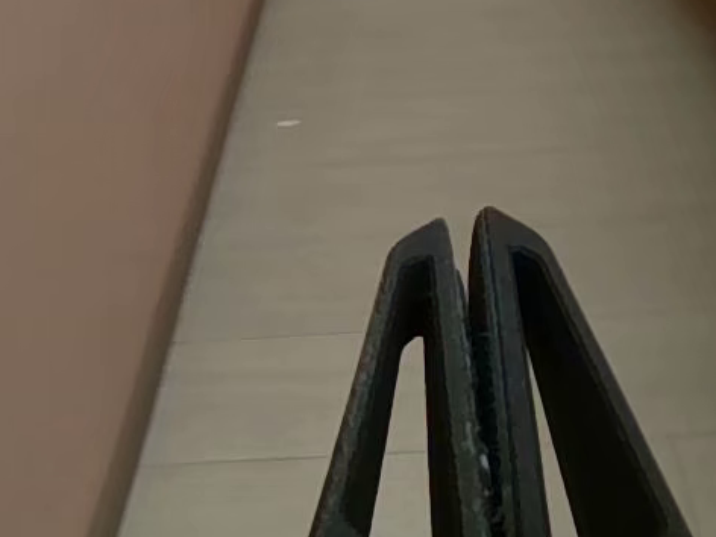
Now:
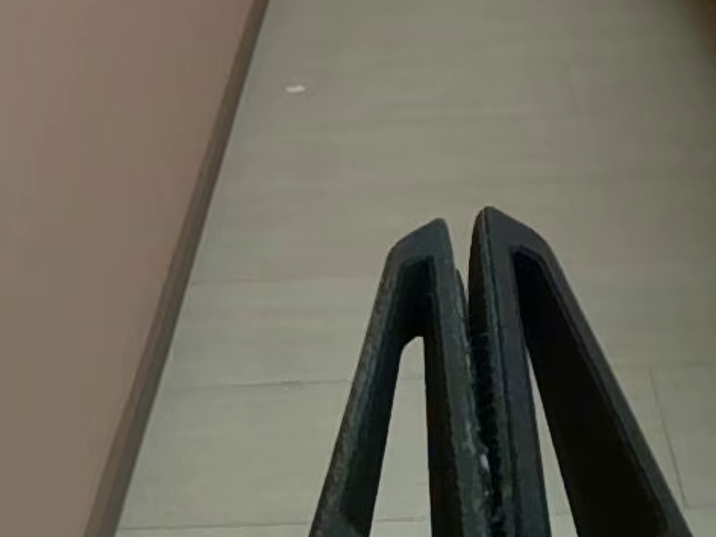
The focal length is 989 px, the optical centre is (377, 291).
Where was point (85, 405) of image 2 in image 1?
[55, 499]
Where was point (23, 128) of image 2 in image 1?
out of view
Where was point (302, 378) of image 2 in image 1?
[294, 451]
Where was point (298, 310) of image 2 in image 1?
[289, 372]
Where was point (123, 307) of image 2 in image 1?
[98, 381]
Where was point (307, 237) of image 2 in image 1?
[299, 288]
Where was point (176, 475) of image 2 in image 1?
out of view
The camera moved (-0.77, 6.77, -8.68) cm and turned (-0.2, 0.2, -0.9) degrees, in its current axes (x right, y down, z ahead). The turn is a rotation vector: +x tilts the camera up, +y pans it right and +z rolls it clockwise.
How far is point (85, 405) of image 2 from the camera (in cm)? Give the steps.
In image 1: (55, 499)
Lens distortion: small
With the camera's turn undone = (55, 499) rotated by (0.2, -0.2, 0.9) degrees = (48, 491)
Shift in y = 491 - 405 = 86 px
Pixels from centre = 491 - 291 = 200 px
Depth = (focal length * move down - pixels from centre * move ahead) / shift = (989 * 6.77 - 200 * (-8.68)) / 86 = (6695.53 - (-1736)) / 86 = 8431.53 / 86 = 98.0 cm
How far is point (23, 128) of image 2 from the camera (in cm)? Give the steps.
In image 1: out of view, so can't triangulate
Depth ~ 86.4 cm
